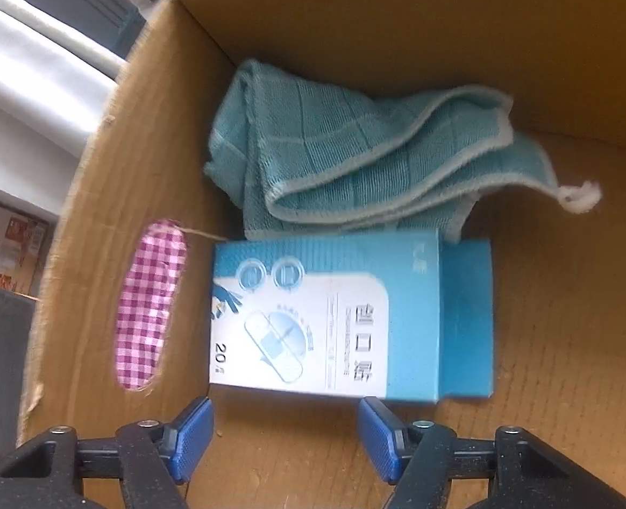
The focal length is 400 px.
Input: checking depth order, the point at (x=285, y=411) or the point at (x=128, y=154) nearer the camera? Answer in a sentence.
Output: Depth-wise, of the point at (x=285, y=411) and the point at (x=128, y=154), the nearer is the point at (x=128, y=154).
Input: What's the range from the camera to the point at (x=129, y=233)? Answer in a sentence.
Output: The camera sees the point at (x=129, y=233) at a depth of 174 millimeters.
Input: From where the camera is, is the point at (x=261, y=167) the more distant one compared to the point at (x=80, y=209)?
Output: yep
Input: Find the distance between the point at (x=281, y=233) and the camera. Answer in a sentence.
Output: Measured from the camera, the point at (x=281, y=233) is 203 millimeters away.
